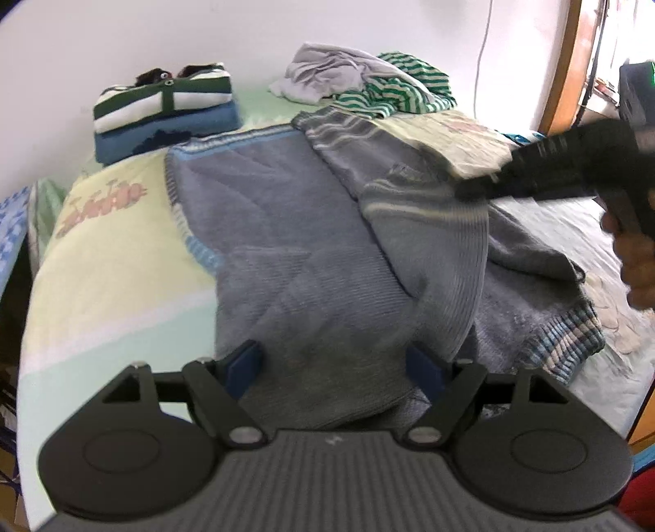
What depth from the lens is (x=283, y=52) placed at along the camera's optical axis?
1.768ft

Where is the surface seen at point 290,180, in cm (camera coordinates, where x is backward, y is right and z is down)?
(-30.2, -4.8, -9.4)

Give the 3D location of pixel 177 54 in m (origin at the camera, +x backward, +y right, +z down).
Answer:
(-0.432, -0.319, -0.437)

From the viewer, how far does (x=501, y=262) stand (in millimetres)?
230

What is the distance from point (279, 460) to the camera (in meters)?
0.051

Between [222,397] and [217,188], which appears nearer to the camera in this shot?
[222,397]

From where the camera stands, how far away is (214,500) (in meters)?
0.039

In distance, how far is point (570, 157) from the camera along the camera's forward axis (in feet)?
0.365

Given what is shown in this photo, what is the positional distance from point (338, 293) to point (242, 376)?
91 millimetres

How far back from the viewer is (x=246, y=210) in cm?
26.4

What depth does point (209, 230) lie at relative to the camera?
9.41 inches

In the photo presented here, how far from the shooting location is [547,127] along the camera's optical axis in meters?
1.094

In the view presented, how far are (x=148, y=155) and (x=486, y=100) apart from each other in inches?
42.25

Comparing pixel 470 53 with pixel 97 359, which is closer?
pixel 97 359

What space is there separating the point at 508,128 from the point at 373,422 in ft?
4.173

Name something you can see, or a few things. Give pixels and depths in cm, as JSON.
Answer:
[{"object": "white wall", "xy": [163, 37], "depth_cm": 38.7}, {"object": "bed", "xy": [114, 254], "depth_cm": 22.5}]

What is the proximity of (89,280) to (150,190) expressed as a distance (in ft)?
0.454

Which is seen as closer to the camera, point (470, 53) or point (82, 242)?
point (82, 242)
